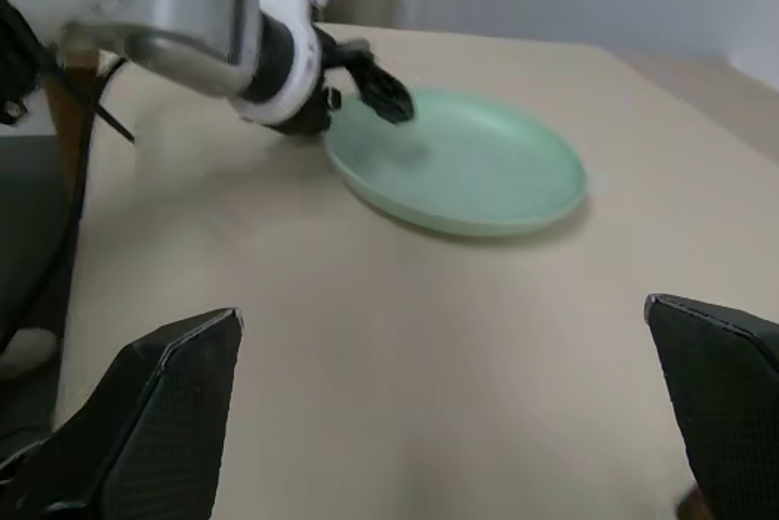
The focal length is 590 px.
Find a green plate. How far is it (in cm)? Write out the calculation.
Location: (473, 168)
Edges: (328, 131), (584, 195)
Size in pixels = √((584 - 328)² + (195 - 131)²) = 264 px
Physical size ≈ 18.3 cm
Distance from the camera = focal length · physical size / size in pixels = 590 · 18.3 / 264 = 40.9 cm
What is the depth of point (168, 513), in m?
0.07
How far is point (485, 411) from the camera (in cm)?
26.0
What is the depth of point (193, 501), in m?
0.08
